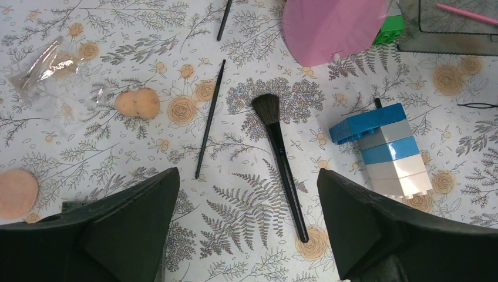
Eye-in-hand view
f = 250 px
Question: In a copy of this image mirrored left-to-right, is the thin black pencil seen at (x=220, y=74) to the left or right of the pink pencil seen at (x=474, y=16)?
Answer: Right.

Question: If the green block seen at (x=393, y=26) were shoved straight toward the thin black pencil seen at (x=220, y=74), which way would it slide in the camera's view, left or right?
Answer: Left.

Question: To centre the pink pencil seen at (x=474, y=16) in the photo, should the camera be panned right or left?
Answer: Right.

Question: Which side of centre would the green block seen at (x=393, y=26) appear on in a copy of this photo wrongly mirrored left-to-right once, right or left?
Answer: Left.

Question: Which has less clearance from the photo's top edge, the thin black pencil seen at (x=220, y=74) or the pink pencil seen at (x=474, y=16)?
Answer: The pink pencil.

